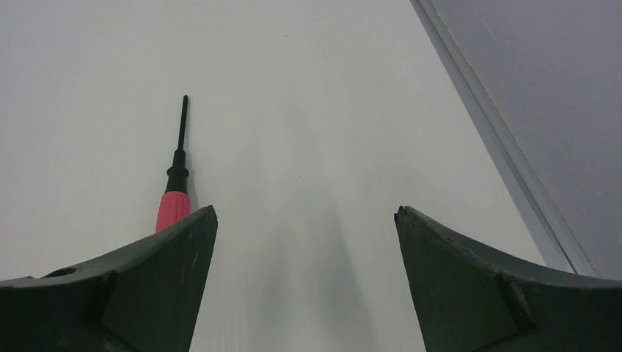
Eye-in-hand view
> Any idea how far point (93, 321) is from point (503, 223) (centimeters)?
28.9 cm
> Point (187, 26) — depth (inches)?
13.4 in
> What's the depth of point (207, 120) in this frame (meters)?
0.285 m
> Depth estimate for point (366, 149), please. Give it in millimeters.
287 mm
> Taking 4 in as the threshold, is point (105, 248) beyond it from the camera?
Yep
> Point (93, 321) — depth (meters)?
0.065 m
